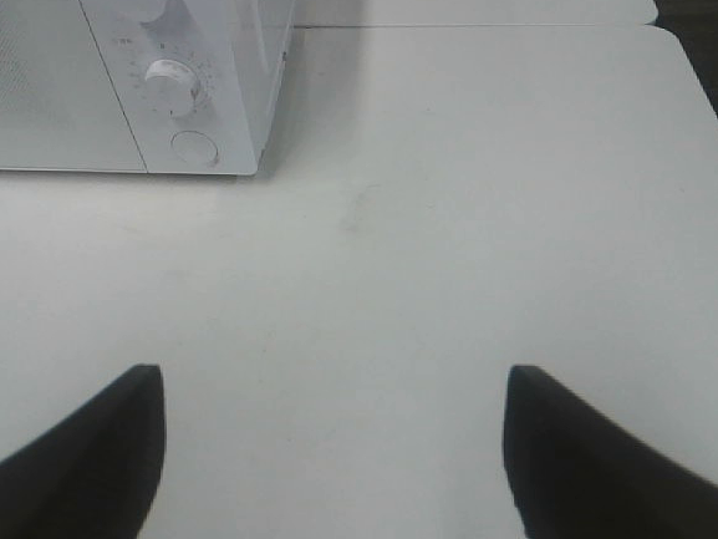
Compared with the jaws, is the round button at (193, 146) on the left or the right? Answer: My answer: left.
Compared with the jaws, is the power knob at (171, 82) on the left or the right? Answer: My answer: left.
Compared with the jaws, is the microwave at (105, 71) on the left or the right? Answer: My answer: left.
With 9 inches more along my pointing direction, would I still be short of the round button at (193, 146)? Answer: yep
How far above or below the gripper's pointing line does the microwave sit in the in-hand camera? Answer: About 1.2 inches up.
From the fingertips, how far forward (along the gripper axis) is the power knob at (171, 82)? Answer: 13.2 inches.
Determine if the end effector, advanced 30 inches along its pointing direction, would still be short of the microwave. Answer: nope
What's the tool-frame vertical offset between the gripper's line and the power knob at (171, 82)? Answer: About 1.0 inches up.
